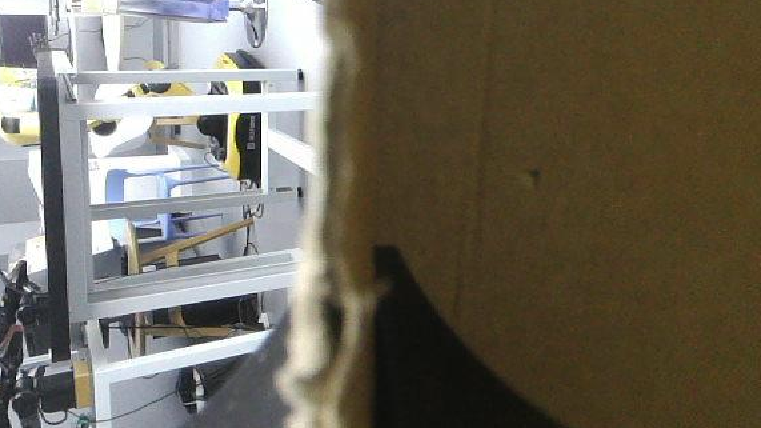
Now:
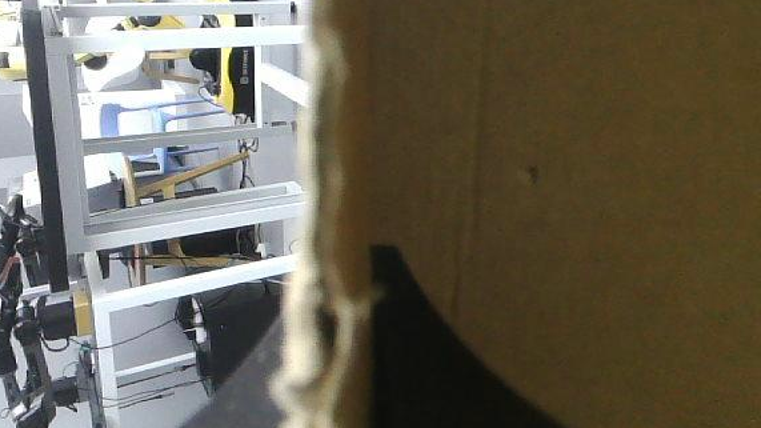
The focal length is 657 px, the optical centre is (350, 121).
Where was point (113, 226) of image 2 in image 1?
[117, 293]
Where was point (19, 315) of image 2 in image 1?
[18, 385]
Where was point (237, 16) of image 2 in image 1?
[245, 83]
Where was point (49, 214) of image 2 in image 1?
[54, 280]
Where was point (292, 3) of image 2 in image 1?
[299, 70]
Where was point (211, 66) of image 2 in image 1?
[217, 131]
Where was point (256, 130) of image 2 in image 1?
[261, 195]
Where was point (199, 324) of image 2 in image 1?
[200, 397]
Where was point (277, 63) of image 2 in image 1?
[284, 129]
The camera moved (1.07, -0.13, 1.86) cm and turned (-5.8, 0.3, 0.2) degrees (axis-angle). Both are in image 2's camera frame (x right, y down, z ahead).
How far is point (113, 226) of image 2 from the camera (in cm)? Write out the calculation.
In image 1: (117, 293)
Lens distortion: small
Corrected for the turn = (117, 293) rotated by (5.8, -0.3, -0.2) degrees = (119, 225)
Parallax in x = 119 - 113 = 6 px, too small to triangulate
Depth by eye: about 206.5 cm
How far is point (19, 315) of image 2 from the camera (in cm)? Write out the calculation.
In image 1: (18, 385)
Lens distortion: small
Corrected for the turn = (18, 385) rotated by (5.8, -0.3, -0.2) degrees = (26, 312)
Parallax in x = 26 - 19 = 7 px, too small to triangulate
Depth by eye: about 212.6 cm
